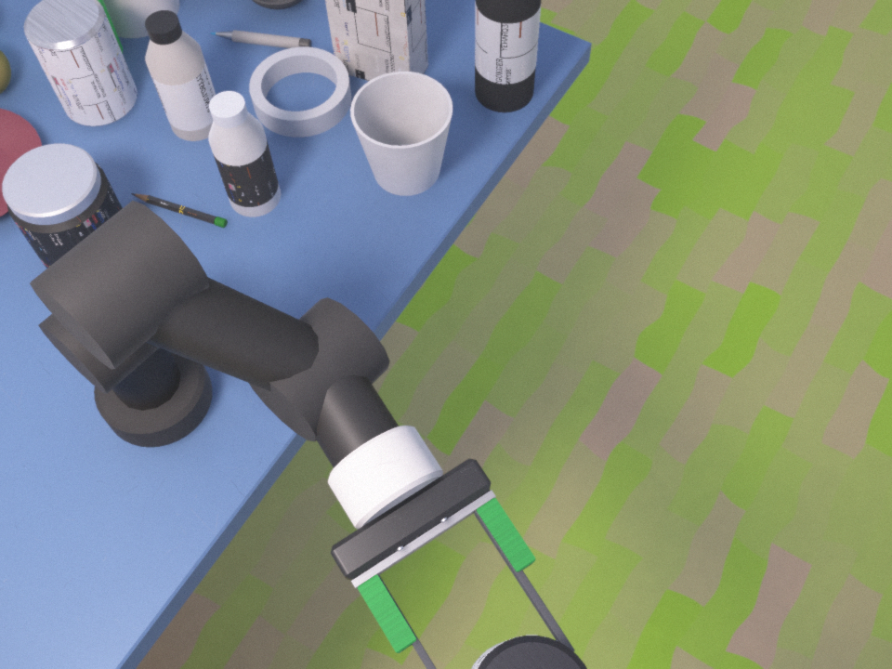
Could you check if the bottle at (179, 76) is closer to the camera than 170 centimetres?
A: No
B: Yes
B
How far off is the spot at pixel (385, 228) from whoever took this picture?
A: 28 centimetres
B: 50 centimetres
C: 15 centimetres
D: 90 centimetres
D
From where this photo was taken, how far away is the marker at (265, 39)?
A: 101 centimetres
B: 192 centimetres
A
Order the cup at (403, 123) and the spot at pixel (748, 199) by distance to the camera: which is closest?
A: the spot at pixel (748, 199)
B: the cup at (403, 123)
B
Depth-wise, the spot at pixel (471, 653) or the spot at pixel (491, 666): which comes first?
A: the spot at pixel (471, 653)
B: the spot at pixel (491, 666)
B
